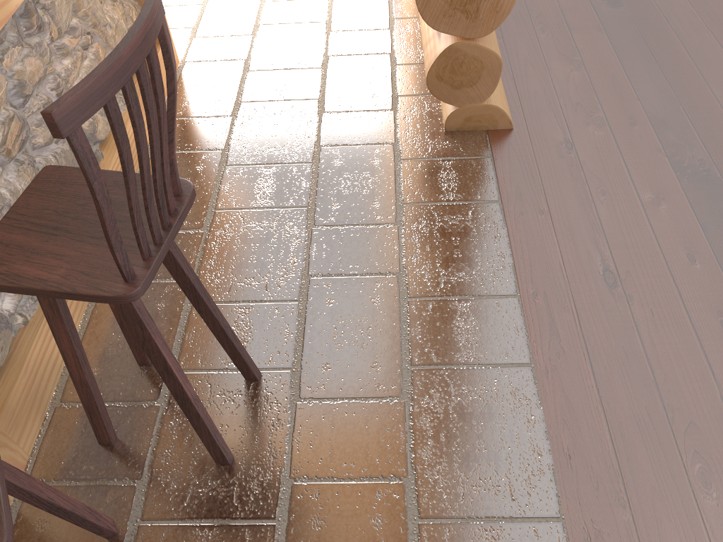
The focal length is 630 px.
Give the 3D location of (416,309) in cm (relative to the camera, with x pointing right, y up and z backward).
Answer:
(20, -14, -231)

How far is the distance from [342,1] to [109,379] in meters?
2.84

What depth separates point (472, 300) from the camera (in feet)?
7.62

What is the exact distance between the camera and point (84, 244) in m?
1.41

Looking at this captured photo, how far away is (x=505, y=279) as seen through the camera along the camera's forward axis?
93.7 inches

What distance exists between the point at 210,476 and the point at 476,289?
1142 mm

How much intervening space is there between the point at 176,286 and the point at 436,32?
5.28ft

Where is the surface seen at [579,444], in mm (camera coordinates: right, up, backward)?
(671, -537, -1930)

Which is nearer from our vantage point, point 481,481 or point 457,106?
point 481,481

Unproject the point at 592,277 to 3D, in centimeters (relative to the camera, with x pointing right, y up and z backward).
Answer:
(87, -3, -237)

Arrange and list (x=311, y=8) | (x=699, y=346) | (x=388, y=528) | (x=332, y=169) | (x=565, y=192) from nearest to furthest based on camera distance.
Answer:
(x=388, y=528) → (x=699, y=346) → (x=565, y=192) → (x=332, y=169) → (x=311, y=8)

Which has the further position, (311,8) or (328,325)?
(311,8)

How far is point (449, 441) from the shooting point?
6.43 ft

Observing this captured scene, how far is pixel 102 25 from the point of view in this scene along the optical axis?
8.82 ft

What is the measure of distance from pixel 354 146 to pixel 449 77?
1.75ft

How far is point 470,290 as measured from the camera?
2.36 metres

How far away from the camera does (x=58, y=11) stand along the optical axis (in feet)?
7.64

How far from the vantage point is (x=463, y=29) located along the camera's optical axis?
262 centimetres

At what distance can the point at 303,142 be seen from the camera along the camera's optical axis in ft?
9.87

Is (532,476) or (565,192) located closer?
(532,476)

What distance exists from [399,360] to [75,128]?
56.1 inches

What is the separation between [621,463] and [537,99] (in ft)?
6.27

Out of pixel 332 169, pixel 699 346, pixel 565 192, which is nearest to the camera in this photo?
pixel 699 346
